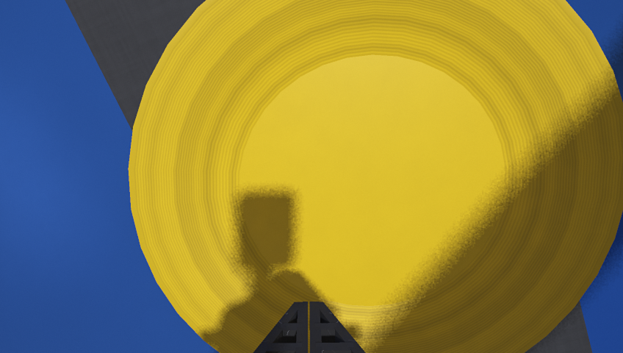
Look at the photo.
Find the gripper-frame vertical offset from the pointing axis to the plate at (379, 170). A correction of 1.3 cm up.
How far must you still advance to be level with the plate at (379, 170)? 11.5 cm in the pointing direction.
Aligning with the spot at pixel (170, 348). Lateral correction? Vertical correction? You'd go 9.2 cm left and 11.5 cm down.
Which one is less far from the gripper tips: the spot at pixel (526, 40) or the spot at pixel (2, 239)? The spot at pixel (526, 40) is nearer.
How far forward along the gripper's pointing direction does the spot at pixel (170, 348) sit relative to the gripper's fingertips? Around 12.2 cm forward.
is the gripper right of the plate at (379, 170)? No.
